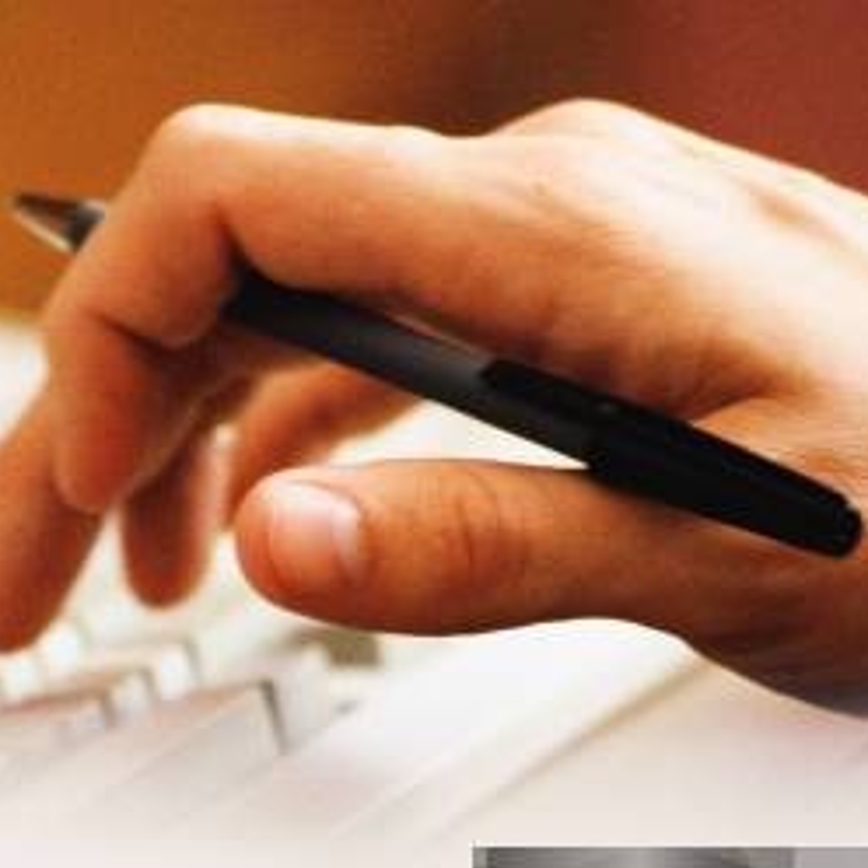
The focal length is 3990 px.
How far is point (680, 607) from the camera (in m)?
0.609
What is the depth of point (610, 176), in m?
0.644
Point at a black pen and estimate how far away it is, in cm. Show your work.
Pixel: (519, 404)
Opposite edges: (15, 201), (855, 537)
Size in pixels = sqrt((855 - 15)**2 + (537 - 201)**2) = 905 px
Actual size ~ 13.5 cm
Distance from the camera = focal length * actual size / size in pixels = 3990 * 13.5 / 905 = 59.5 cm
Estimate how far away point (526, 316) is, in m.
0.632
